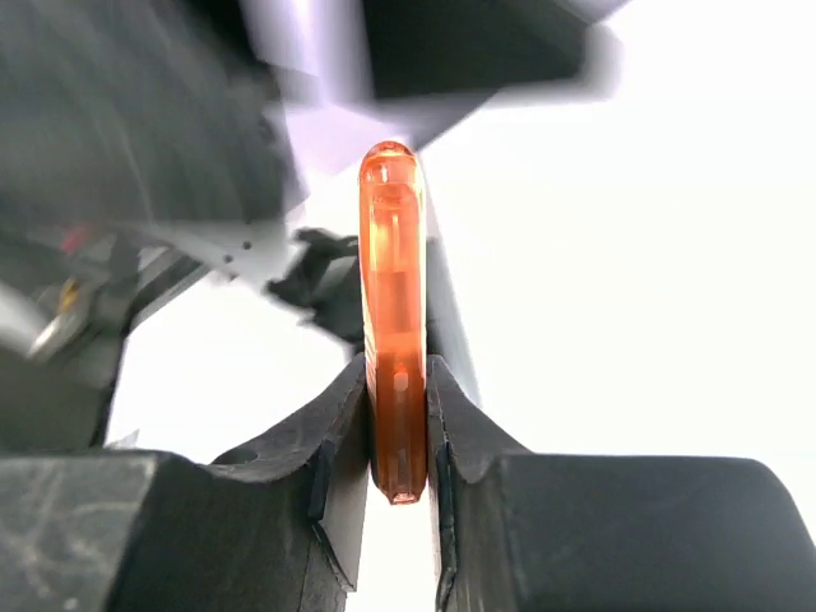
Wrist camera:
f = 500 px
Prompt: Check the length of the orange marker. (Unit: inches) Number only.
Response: 3.1

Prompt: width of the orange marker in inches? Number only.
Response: 0.5

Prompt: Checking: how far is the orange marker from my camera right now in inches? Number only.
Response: 3.8

